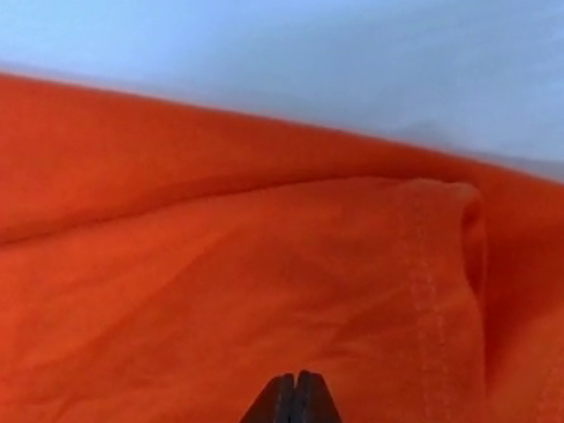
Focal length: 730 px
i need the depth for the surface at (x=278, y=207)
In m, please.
0.202 meters

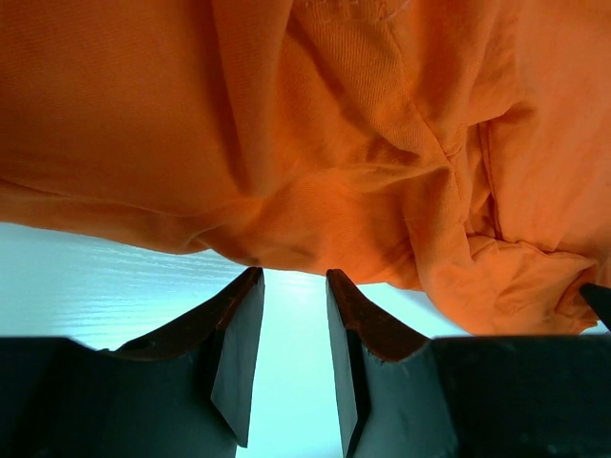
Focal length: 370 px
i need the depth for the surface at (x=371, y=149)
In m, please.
0.124 meters

